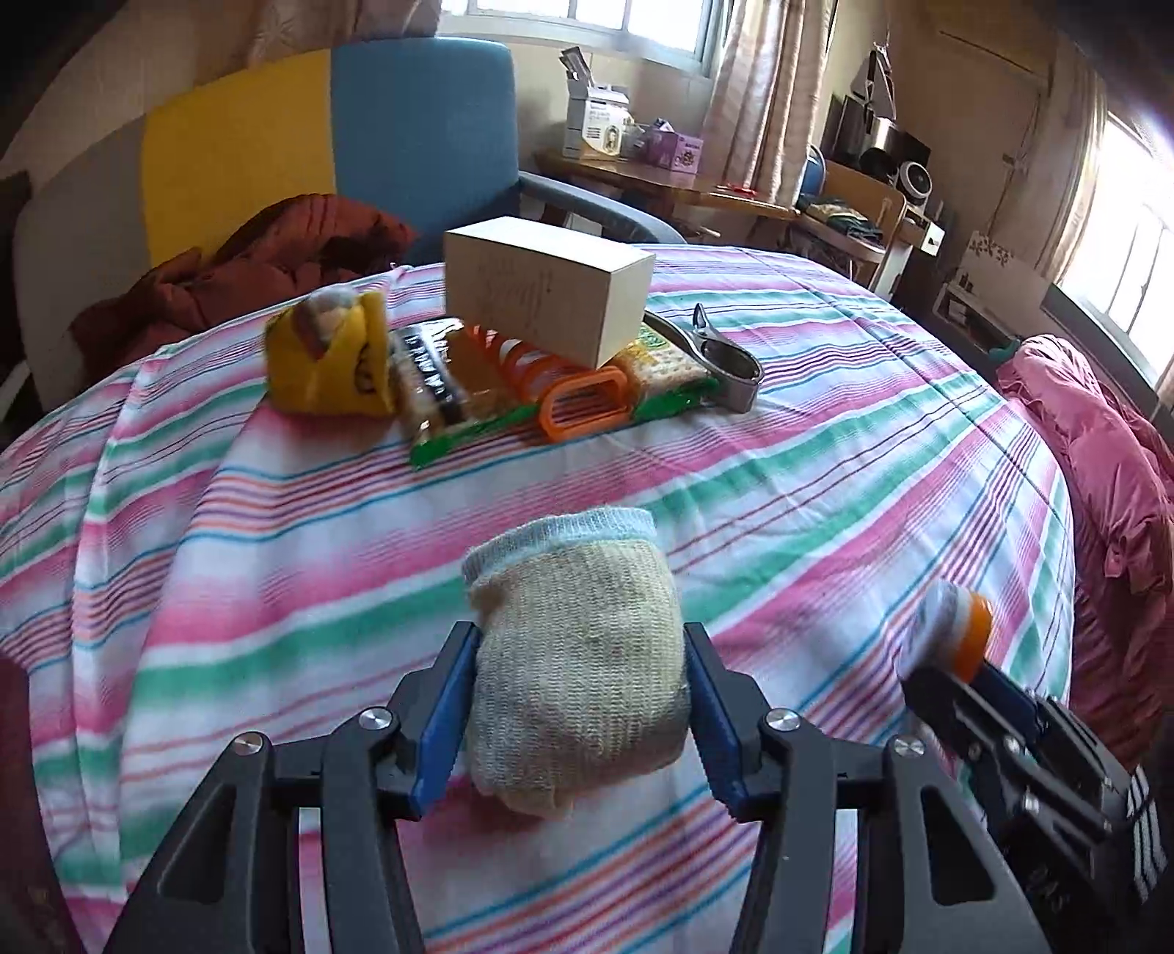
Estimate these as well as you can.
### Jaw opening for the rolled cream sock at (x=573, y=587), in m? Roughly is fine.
0.05

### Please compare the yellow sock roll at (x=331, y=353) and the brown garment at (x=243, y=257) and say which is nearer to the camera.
yellow sock roll

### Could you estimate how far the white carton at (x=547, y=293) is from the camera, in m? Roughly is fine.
0.18

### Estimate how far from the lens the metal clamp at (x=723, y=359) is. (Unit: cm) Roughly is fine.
25

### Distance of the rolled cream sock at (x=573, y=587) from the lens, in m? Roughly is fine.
0.11

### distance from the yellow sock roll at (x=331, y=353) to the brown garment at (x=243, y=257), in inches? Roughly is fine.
16

